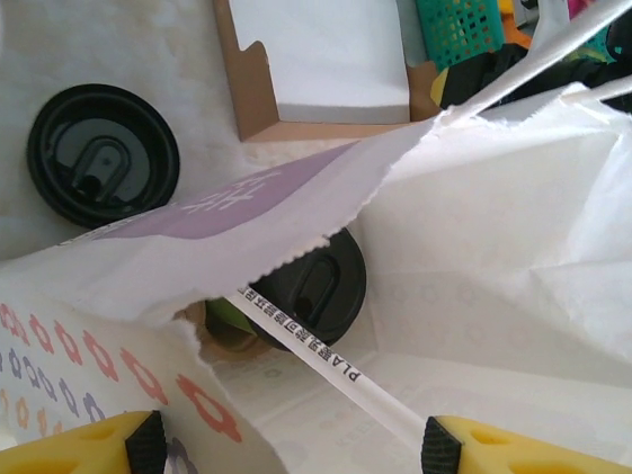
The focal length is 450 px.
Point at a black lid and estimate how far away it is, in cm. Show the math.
Position in the image: (101, 152)
Edges: (31, 175), (170, 129)
Apparent size = sqrt((170 - 31)**2 + (175 - 129)**2) = 146 px
True size ~ 8.9 cm
Distance = focal length * true size / apparent size = 450 * 8.9 / 146 = 27.4 cm
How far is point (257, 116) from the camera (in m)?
0.361
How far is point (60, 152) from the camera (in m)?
0.273
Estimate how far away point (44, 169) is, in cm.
26.6
